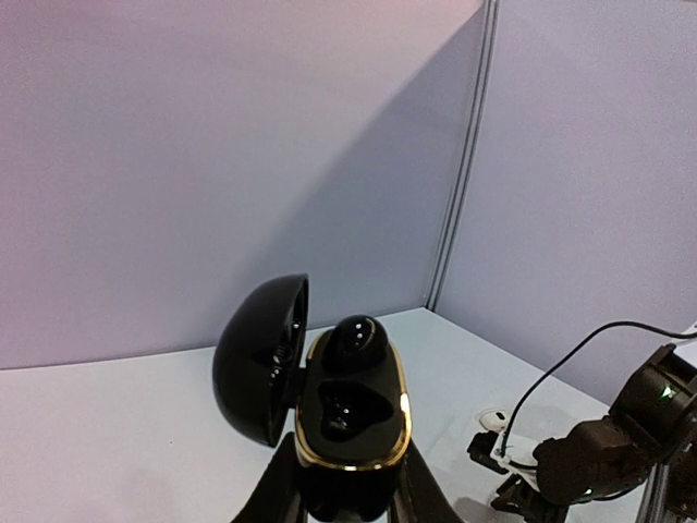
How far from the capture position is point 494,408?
595mm

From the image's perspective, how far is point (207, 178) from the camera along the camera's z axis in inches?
21.31

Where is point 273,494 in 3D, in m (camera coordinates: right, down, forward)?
(-0.015, 0.048, 0.064)

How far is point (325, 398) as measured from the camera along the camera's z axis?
0.07m

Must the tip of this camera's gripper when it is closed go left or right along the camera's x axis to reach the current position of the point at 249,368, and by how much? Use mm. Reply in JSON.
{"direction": "left", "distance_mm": 17}

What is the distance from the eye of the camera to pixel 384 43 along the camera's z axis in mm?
669

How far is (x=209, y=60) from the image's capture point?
1.560 feet

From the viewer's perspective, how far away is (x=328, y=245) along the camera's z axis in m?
0.75

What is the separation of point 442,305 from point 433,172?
15.44 inches

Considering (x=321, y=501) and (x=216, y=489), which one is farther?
(x=216, y=489)

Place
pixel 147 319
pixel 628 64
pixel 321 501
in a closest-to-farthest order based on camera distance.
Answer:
pixel 321 501 < pixel 147 319 < pixel 628 64

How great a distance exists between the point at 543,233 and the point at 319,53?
2.123 ft

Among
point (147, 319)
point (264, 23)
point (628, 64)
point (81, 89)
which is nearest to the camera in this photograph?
point (81, 89)

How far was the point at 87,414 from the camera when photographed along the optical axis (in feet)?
1.27

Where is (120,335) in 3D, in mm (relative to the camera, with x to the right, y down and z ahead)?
(-366, 129, 517)

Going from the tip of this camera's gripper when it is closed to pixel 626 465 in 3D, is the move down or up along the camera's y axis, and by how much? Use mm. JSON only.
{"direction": "down", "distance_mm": 124}

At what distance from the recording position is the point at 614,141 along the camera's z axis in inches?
25.72

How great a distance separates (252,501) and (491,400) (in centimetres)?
66.4

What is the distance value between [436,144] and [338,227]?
34.5 centimetres

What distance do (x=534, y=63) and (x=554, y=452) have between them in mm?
902

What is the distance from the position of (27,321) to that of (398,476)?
23.27 inches

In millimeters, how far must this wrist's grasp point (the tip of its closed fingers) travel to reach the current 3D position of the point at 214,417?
448

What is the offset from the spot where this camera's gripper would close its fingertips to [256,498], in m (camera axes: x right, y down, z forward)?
(-0.018, -0.003, -0.030)

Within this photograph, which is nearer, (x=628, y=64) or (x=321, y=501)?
(x=321, y=501)

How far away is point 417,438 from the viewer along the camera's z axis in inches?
19.63

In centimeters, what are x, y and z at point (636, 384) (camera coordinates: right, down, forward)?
(26.1, 11.5, 24.8)

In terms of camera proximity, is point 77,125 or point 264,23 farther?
point 264,23
